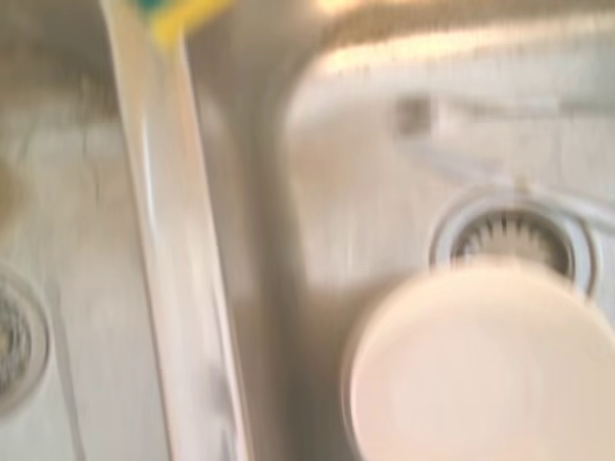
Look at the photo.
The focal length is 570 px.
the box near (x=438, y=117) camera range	Not in frame.
distance camera to the drain near (x=514, y=241)	40.7 cm.
the divider near (x=178, y=279) vs the spot at (x=87, y=355) farther	The spot at (x=87, y=355).
the bowl near (x=480, y=369) depth from viewpoint	33.6 cm.
